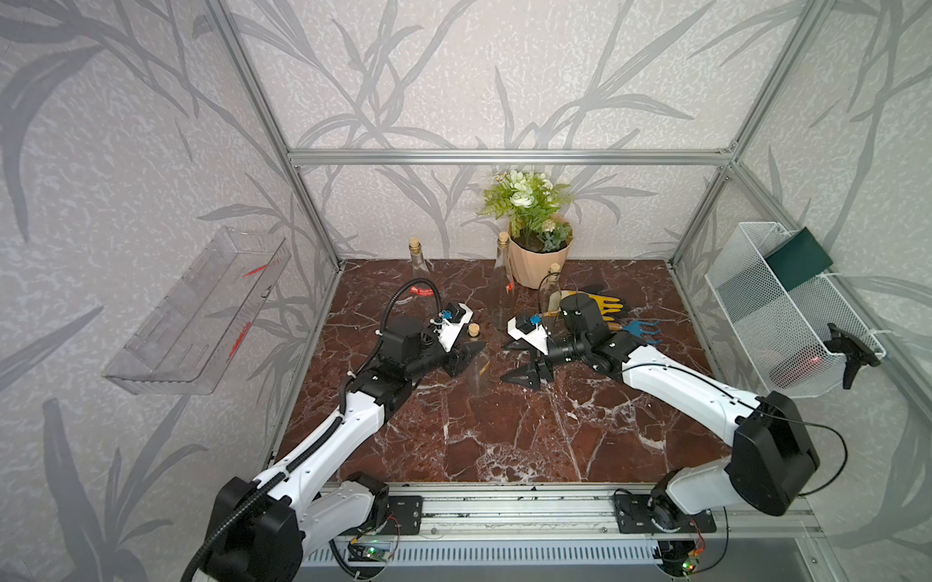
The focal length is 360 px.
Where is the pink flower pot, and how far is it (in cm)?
(530, 268), 105.7 cm
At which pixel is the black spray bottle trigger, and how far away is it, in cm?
(858, 353), 55.2 cm
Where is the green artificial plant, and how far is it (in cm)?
(532, 203), 96.4 cm
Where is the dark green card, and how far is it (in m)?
(798, 259), 0.739 m
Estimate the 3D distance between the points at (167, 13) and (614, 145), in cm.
97.2
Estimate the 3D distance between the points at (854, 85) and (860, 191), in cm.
20.2
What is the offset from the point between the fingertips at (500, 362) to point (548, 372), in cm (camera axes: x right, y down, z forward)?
8.8, 0.6, -6.7
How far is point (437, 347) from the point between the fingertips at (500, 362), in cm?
14.3
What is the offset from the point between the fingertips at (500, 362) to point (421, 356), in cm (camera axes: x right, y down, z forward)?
-14.9, -2.7, -8.1
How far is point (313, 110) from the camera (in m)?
0.887
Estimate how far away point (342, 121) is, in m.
0.906
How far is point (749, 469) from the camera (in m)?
0.436
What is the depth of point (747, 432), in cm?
42.5
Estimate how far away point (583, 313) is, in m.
0.627
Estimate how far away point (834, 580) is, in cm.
69.2
